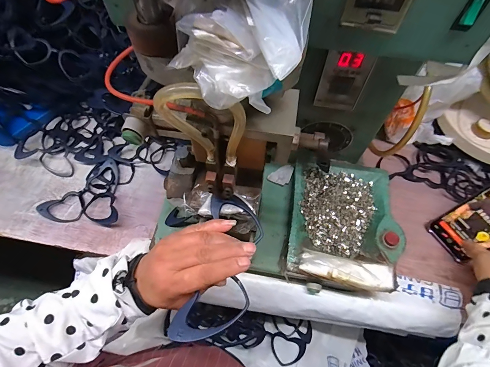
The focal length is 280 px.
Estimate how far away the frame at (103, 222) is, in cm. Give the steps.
Endpoints: (36, 206), (117, 211)
True span: about 14.4 cm
Span in the image = sqrt((117 - 36)^2 + (211 - 206)^2) = 81 px
Depth = focal length * true span / span in the image = 280 * 14.4 / 81 = 49.8 cm
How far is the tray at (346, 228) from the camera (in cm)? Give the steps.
Endpoints: (347, 163), (347, 289)
True span: about 19.0 cm
Span in the image = 289 - 163 = 126 px
Depth = focal length * true span / span in the image = 280 * 19.0 / 126 = 42.2 cm
